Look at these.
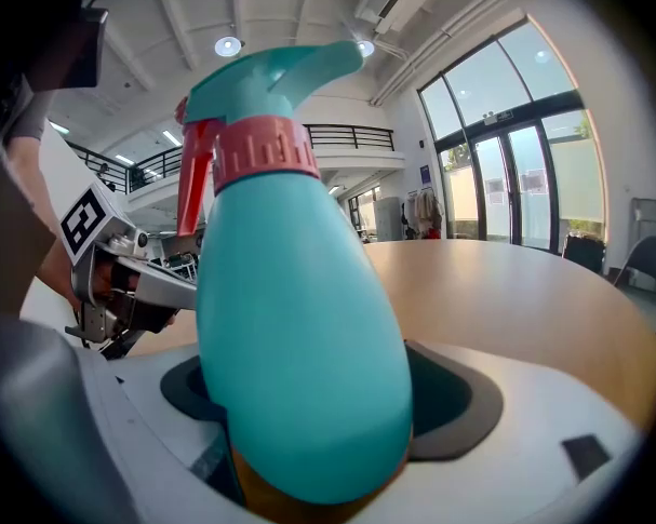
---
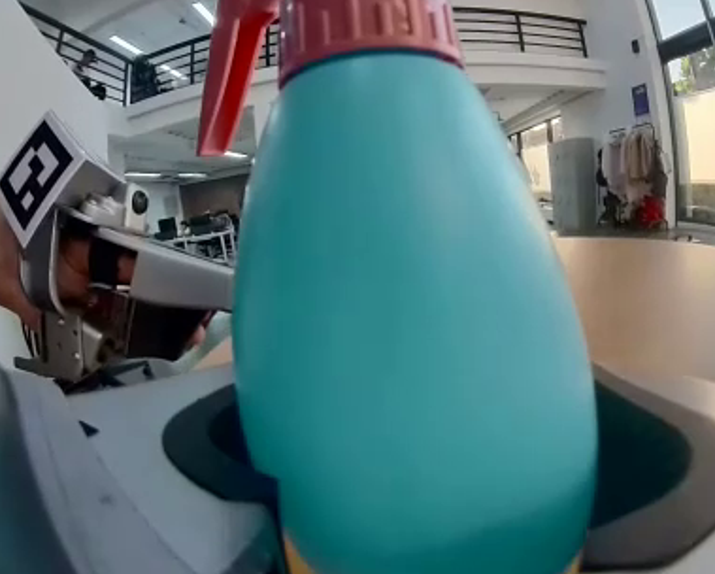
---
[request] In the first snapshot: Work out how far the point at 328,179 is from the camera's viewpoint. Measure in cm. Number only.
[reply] 474
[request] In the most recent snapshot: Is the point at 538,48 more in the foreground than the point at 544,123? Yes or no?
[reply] yes
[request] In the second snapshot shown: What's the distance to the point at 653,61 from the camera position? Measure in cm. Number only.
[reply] 157
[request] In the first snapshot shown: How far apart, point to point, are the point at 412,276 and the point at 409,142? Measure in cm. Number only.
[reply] 499
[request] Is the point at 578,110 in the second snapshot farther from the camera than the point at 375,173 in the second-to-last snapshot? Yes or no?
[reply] no
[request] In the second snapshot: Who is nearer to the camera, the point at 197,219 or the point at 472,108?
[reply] point at 472,108
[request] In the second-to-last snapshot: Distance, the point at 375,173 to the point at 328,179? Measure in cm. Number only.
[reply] 180
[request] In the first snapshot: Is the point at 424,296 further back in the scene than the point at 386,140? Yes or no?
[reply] no
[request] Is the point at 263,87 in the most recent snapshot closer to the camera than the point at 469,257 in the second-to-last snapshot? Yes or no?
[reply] no
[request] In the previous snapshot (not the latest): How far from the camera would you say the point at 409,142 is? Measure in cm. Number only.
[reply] 356
